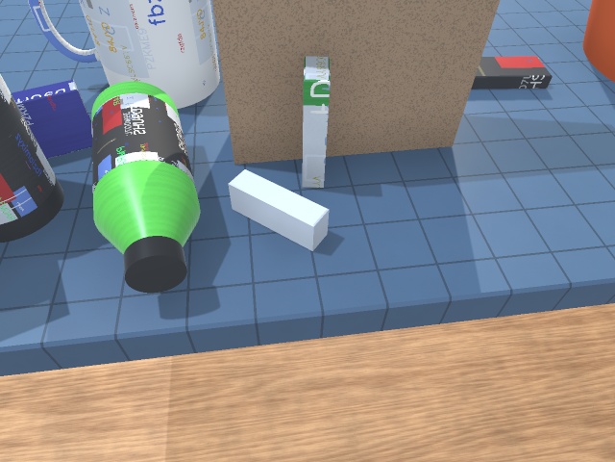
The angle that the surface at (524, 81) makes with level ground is 88 degrees.
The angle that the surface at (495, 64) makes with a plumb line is 90 degrees.
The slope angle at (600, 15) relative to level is 77 degrees.
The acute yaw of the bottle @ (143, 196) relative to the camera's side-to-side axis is 72 degrees.
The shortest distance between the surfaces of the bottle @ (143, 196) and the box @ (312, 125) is 70 millimetres.
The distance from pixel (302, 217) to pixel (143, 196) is 87 millimetres.
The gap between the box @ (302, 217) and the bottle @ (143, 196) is 20 millimetres.
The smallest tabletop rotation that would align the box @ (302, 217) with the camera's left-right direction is 33 degrees.
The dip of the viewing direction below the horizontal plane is 49 degrees.
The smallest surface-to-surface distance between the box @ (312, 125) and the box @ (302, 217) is 27 millimetres.
